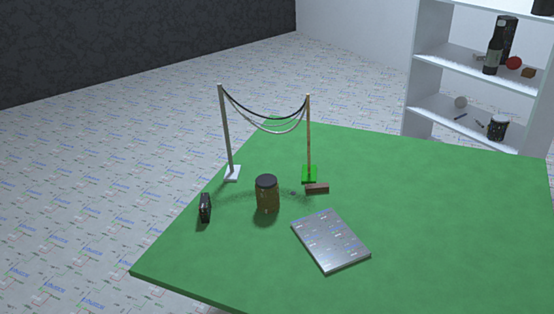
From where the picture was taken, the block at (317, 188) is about 1.6 metres away.
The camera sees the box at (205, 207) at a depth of 1.4 metres.
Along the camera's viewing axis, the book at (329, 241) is 1.3 metres out.
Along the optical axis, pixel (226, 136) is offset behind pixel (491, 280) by 0.4 metres.
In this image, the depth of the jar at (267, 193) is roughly 1.4 metres.
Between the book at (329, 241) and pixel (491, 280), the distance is 0.5 metres.
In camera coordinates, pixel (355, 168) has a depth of 1.7 metres.
